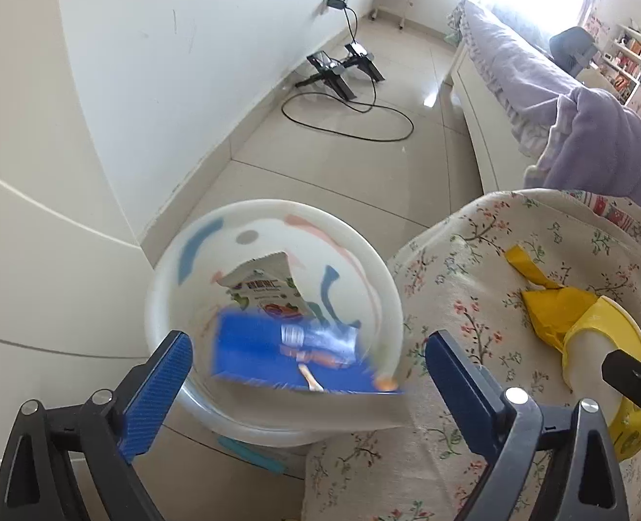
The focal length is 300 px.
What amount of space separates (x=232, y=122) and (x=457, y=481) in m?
0.741

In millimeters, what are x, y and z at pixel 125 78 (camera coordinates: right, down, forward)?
(-244, -228, 263)

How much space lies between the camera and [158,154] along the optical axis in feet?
1.345

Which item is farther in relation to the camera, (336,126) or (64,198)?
(336,126)

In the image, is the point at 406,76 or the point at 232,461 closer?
the point at 232,461

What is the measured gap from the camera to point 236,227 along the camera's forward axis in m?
0.243

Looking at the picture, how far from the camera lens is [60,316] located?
0.175 meters

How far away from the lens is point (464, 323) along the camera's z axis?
0.676ft

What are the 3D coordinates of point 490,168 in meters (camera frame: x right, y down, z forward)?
(0.502, -0.265, 0.744)

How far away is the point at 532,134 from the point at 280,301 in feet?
1.759

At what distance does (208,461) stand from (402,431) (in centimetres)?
36.3

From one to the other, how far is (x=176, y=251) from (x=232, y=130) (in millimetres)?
538

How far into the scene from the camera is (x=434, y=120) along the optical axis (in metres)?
1.052

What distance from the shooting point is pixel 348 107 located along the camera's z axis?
0.947 meters

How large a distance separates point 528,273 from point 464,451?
6.96 inches

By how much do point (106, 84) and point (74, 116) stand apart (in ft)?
0.535

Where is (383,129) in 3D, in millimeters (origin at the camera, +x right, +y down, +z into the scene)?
(215, -436, 915)

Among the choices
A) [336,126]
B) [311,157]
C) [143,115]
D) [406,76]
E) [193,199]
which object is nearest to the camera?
[143,115]

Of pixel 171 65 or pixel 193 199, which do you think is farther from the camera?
pixel 193 199

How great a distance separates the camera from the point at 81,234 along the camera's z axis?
0.622ft

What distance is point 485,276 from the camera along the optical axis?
23.4 centimetres

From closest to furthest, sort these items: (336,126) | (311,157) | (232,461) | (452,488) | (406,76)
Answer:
(452,488) → (232,461) → (311,157) → (336,126) → (406,76)

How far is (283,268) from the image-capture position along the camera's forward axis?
300mm
